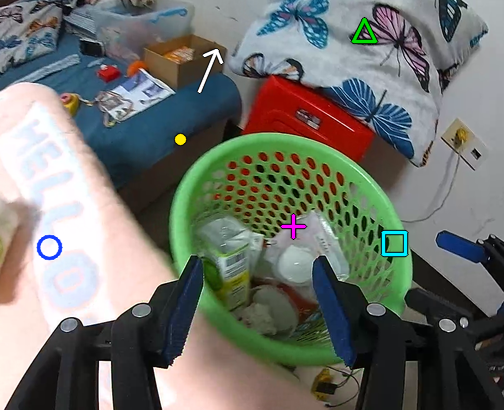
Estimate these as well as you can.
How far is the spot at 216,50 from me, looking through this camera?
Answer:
0.861 m.
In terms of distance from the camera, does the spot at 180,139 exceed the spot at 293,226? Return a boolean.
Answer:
True
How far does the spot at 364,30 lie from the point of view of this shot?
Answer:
0.422 m or so.
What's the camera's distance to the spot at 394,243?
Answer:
0.282 m.
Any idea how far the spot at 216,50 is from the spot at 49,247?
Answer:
Around 0.940 m, point to point.
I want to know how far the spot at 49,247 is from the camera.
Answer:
Approximately 0.173 m.
